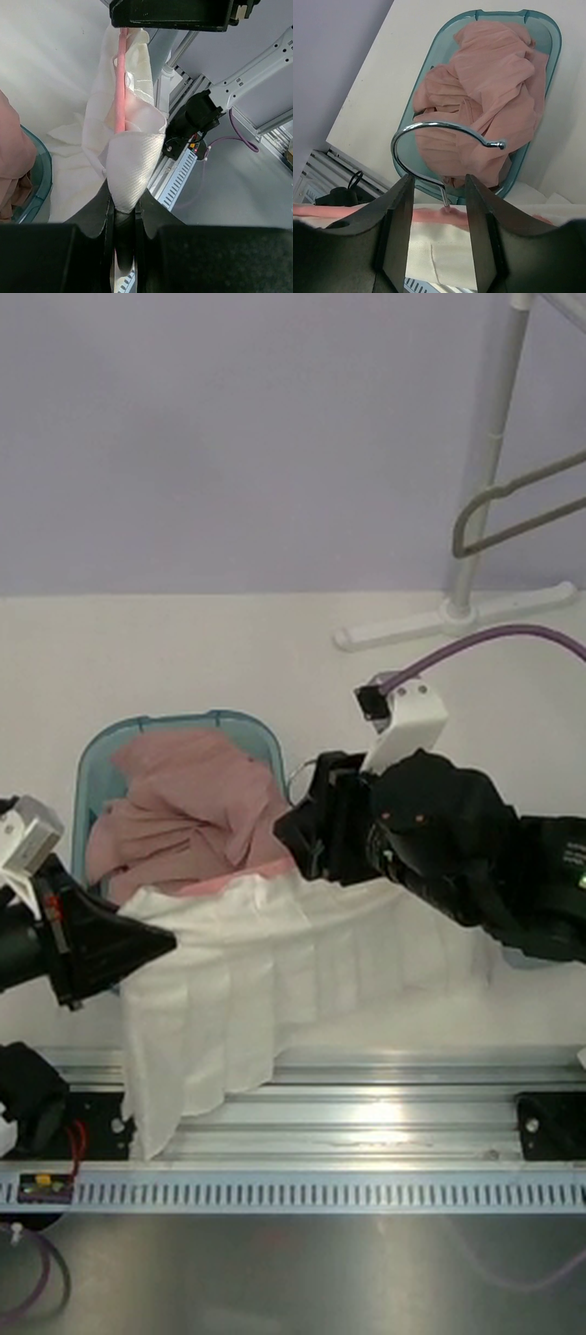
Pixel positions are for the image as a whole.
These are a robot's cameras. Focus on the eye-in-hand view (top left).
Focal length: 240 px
### Distance of the surface at (x=9, y=131) from camera < 10cm? Write 1 for yes and 0 for no.
0

### camera distance: the surface at (x=272, y=156) less than the pink bar at (x=121, y=79)? Write 1 for yes and 0 for no.
0

### What's the range from the camera to the surface at (x=220, y=176)?
67.9cm

### Is the surface at (x=149, y=203) or the surface at (x=278, y=88) the nearer one?
the surface at (x=149, y=203)

### Calculate the distance from the pink bar at (x=121, y=79) to the surface at (x=278, y=88).
77.6cm

### What's the camera's distance to the surface at (x=26, y=231)?
3.2cm

